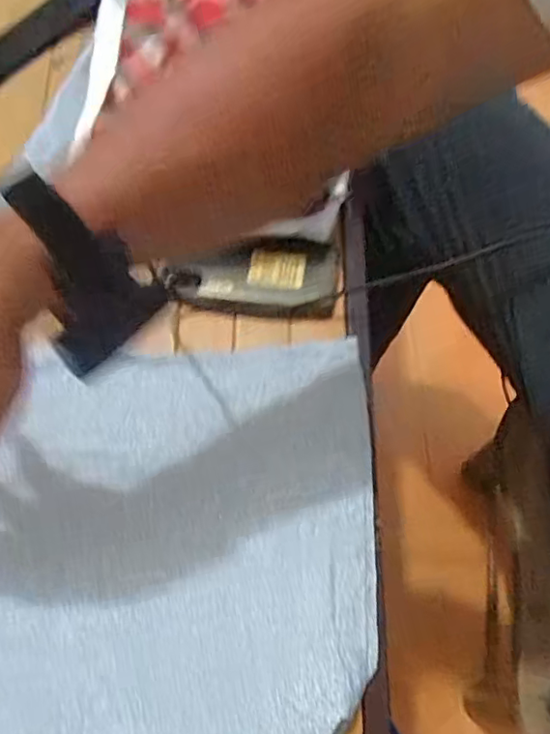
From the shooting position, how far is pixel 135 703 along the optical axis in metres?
0.366

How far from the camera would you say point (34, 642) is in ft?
1.264

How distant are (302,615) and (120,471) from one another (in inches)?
7.23

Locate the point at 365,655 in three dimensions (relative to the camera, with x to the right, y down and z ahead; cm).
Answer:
(6.7, 21.6, 38.0)

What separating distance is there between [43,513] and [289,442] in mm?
204

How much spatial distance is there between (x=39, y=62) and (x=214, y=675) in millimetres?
621

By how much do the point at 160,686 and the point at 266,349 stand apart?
28.7 cm

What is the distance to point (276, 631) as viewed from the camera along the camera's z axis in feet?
1.278

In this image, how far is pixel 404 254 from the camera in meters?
0.592

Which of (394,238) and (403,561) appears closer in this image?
(394,238)

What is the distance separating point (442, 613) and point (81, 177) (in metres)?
0.722

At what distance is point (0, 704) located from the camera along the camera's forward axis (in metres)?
0.365

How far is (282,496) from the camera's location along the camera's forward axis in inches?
17.32

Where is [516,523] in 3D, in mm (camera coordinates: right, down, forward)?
(276, 189, 624)

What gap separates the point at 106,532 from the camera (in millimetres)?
423

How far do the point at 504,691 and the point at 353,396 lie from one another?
0.471 meters

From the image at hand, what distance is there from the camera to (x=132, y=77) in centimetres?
55.6

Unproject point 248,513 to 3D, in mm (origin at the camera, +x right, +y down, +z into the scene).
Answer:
(-21, 122, 433)

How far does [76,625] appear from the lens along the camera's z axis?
390 millimetres
